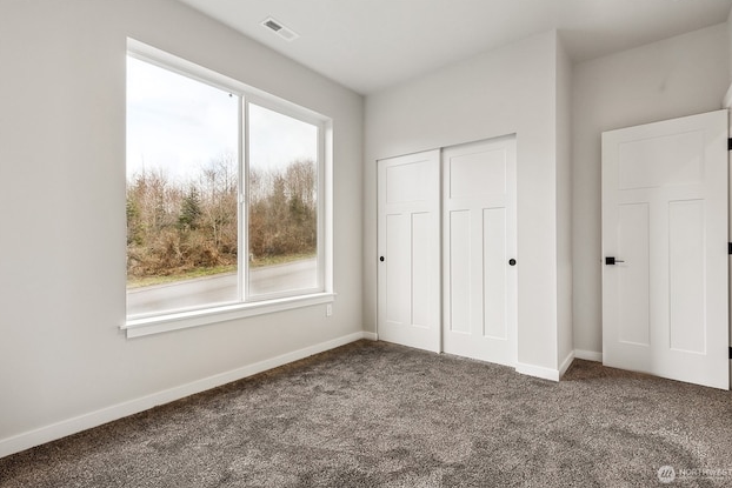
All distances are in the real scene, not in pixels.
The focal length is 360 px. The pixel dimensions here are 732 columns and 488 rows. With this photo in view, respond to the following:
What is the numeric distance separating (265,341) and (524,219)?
2.50 m

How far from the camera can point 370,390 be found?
2.75 metres

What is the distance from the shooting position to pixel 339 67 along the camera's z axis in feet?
11.9

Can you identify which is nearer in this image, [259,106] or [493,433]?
[493,433]

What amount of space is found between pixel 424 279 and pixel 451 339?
0.66 meters

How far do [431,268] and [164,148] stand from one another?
2.61m

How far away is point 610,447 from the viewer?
76.5 inches

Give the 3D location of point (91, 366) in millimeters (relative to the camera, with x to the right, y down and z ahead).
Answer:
(-1674, 745, 2232)

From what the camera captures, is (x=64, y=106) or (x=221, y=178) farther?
(x=221, y=178)

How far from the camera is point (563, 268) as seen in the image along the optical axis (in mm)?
3161

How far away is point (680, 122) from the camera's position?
2909mm

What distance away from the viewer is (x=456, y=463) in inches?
71.4

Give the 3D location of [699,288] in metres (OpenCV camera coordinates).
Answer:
(2.60, 0.35, 2.83)

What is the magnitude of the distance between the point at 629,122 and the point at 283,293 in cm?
354

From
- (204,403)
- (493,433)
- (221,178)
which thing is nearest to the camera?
(493,433)

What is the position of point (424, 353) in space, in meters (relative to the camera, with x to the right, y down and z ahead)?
(0.59, 1.11, 3.70)

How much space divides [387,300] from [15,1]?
3609 mm

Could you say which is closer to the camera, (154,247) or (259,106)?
(154,247)

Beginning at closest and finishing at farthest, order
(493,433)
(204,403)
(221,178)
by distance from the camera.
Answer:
(493,433) → (204,403) → (221,178)

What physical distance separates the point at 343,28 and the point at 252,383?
297 centimetres

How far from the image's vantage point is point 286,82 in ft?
11.3

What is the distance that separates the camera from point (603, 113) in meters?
3.37

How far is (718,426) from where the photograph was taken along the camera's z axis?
2.16 meters
